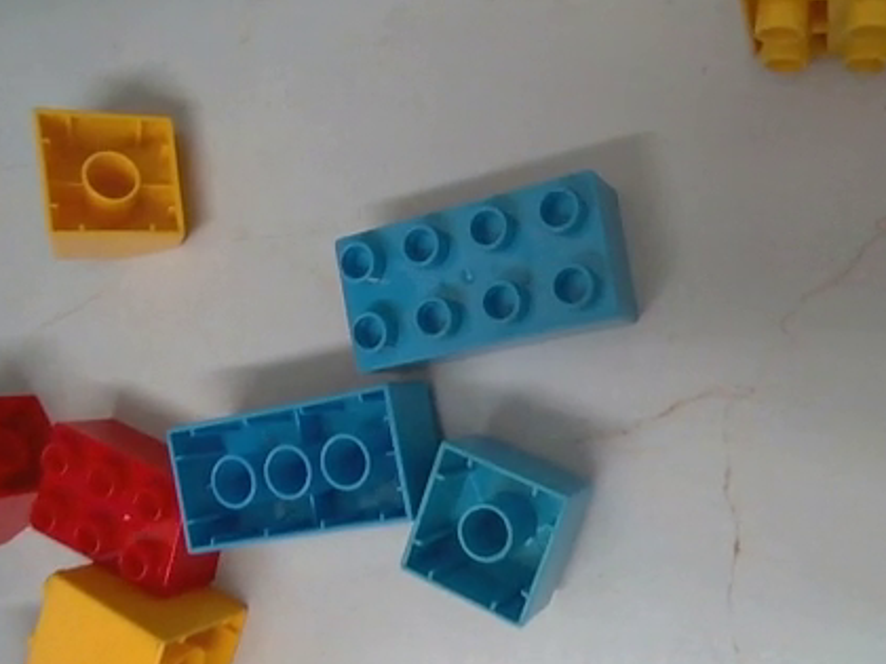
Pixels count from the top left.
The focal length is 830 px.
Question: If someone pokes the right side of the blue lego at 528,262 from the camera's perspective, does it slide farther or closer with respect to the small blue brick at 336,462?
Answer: closer

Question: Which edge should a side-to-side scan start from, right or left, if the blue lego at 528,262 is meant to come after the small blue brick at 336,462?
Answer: left

